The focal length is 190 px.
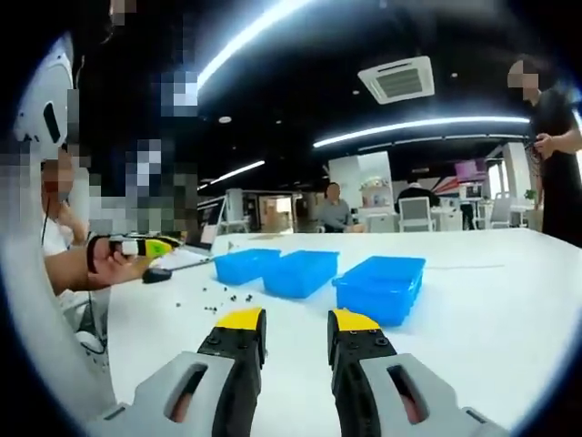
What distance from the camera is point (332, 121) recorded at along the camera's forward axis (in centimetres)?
313.6

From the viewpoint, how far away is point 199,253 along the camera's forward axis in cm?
72.5

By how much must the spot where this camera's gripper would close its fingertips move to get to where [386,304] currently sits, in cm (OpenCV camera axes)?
(10.5, 5.4, 8.4)

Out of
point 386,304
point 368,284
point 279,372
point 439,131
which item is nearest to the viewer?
point 279,372

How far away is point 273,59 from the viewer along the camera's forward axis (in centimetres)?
161.0

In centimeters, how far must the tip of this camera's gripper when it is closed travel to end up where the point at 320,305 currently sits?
20.1

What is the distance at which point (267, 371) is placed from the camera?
15.2 cm

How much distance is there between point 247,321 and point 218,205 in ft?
2.382

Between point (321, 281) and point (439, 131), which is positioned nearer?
point (321, 281)

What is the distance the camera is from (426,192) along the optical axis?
213.4 centimetres

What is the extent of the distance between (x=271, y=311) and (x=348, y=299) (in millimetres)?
130

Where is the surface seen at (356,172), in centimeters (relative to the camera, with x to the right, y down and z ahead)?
(140.5, -110.5, 425.4)

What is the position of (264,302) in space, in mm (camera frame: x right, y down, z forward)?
(-59, 154, 330)

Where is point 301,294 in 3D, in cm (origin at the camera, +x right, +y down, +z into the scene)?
(1.0, 13.9, 33.9)

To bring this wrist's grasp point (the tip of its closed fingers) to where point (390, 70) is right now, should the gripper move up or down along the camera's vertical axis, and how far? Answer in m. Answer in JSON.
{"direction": "up", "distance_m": 1.769}

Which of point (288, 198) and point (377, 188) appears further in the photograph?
point (288, 198)

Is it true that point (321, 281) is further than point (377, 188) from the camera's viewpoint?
No

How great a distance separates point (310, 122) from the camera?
3176mm

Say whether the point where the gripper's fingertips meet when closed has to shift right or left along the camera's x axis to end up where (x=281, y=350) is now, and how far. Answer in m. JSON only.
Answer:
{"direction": "left", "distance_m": 0.029}

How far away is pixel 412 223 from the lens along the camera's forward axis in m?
2.281

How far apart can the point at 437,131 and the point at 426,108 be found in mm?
1409

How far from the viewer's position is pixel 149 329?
0.199 m

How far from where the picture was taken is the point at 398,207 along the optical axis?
8.001ft

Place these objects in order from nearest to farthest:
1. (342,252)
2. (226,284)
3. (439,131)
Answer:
(226,284) → (342,252) → (439,131)

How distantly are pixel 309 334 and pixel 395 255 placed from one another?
0.444 metres

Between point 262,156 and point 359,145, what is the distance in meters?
2.443

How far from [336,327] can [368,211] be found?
4084 mm
